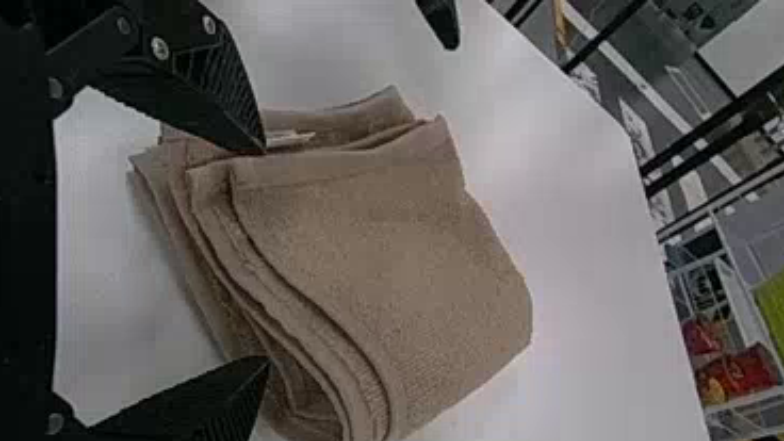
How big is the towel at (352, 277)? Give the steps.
Actual size ≈ 18.7 cm
Edge pixels: (271, 114), (424, 423)
Size in the image = √((424 - 271)² + (423 - 114)²) = 345 px
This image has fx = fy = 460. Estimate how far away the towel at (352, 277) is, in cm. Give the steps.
Distance from the camera = focal length × actual size / size in the image = 460 × 18.7 / 345 = 24.9 cm
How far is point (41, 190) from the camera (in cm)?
9.5
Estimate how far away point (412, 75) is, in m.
0.457
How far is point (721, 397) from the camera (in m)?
1.411
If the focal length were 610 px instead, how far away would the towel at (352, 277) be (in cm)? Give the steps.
Distance from the camera = focal length × actual size / size in the image = 610 × 18.7 / 345 = 33.1 cm
